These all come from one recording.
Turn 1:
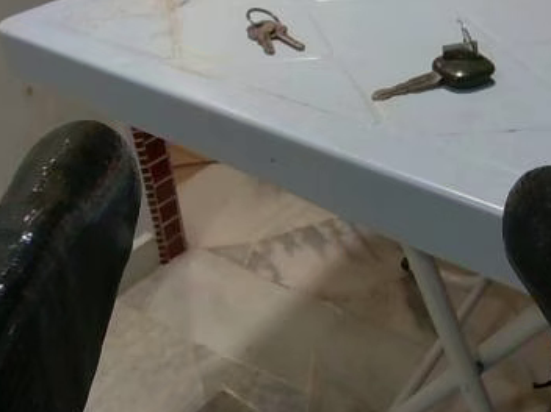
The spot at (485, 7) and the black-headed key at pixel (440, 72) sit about 6 inches from each other.
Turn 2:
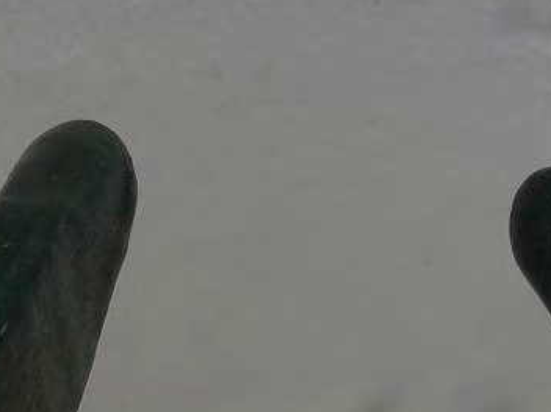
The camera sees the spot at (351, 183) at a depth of 10 inches.
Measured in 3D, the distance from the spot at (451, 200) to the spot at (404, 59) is 3 inches.
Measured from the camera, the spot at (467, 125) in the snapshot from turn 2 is 10 inches away.
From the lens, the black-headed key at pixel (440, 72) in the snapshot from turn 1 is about 16 inches away.
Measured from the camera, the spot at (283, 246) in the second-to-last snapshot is 54 inches away.
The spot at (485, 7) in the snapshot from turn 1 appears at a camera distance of 20 inches.
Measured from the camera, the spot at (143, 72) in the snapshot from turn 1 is 18 inches away.
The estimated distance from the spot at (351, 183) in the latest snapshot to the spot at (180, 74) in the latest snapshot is 3 inches.
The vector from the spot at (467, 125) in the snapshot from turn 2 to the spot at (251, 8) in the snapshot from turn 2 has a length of 4 inches.
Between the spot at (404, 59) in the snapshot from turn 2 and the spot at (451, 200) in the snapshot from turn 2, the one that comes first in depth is the spot at (404, 59) in the snapshot from turn 2.
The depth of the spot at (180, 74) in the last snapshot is 8 inches.
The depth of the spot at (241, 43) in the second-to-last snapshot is 19 inches.
